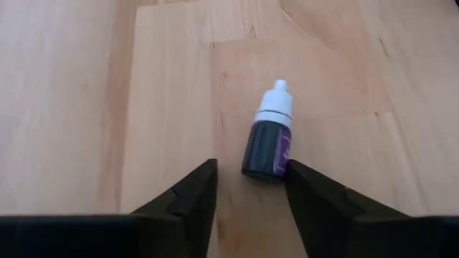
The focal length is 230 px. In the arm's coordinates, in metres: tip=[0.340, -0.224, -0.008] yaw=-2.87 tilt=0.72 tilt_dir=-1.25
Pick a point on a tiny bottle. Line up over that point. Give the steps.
Tiny bottle: at (271, 140)
Going straight down, the gripper lands at: (252, 171)
Gap right in the picture: about 0.007 m
Gap up in the picture: about 0.010 m
Picture right, in the arm's axes = (cos(yaw), sin(yaw)) = (cos(-2.87), sin(-2.87)) = (-0.963, -0.268)
Picture up, in the arm's axes = (-sin(yaw), cos(yaw)) = (0.268, -0.963)
Move = gap right * picture right + gap up * picture up = 0.007 * (-0.963, -0.268) + 0.010 * (0.268, -0.963) = (-0.004, -0.012) m
Target = tip + move = (0.340, -0.224) + (-0.004, -0.012) = (0.336, -0.236) m
Distance to move = sqrt((-0.004)^2 + (-0.012)^2) = 0.013 m
Already lined up (within 0.02 m)? 0.013 < 0.02, so yes
